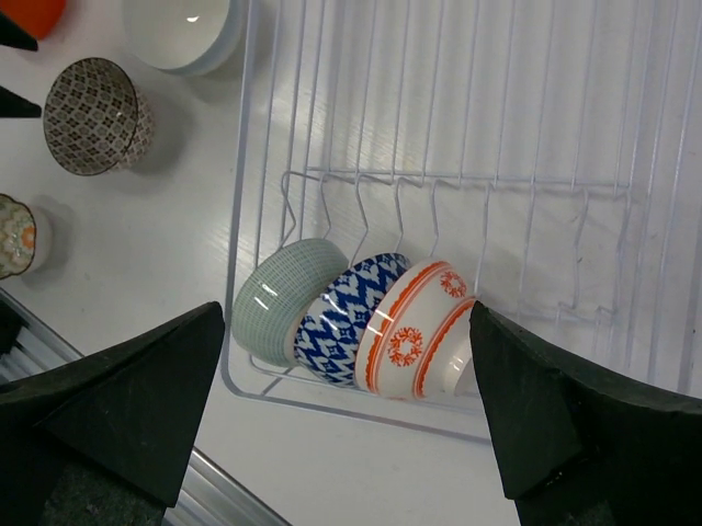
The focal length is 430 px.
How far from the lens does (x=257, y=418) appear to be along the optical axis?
0.449 metres

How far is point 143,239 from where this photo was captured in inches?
18.96

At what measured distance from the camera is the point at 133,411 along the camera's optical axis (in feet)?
0.308

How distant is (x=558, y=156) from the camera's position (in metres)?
0.367

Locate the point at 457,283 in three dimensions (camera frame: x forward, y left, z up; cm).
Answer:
(29.6, -6.7, -1.5)

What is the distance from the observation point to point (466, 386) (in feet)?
0.964

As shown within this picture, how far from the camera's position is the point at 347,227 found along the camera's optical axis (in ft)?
1.371

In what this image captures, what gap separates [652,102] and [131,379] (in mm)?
414

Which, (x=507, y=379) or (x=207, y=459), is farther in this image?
(x=207, y=459)

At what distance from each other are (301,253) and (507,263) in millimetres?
185

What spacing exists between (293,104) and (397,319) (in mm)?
265

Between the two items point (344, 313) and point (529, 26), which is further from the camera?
point (529, 26)

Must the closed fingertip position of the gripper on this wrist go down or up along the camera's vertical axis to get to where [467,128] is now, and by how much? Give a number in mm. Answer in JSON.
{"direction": "up", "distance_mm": 137}

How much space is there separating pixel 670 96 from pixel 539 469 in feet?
1.231

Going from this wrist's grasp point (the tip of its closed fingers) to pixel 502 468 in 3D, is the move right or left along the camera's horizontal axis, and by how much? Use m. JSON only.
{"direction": "right", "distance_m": 0.044}

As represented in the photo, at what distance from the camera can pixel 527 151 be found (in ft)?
1.227

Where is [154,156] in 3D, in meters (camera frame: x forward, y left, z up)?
(0.476, 0.228, 0.116)

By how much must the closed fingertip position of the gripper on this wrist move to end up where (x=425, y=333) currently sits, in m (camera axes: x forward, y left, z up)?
(0.123, -0.046, -0.028)

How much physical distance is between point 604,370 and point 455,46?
37.1 centimetres

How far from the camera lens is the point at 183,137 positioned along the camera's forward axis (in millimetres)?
465

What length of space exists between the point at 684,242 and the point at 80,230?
614 millimetres

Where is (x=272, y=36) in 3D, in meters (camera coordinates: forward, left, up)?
(0.436, 0.089, 0.228)

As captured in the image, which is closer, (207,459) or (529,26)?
(529,26)

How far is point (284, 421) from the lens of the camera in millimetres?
440

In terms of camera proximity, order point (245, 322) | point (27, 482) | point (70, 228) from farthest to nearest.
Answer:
1. point (70, 228)
2. point (245, 322)
3. point (27, 482)

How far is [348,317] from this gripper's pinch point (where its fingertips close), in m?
0.136

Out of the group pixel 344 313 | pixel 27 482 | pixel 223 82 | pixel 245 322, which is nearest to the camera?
pixel 27 482
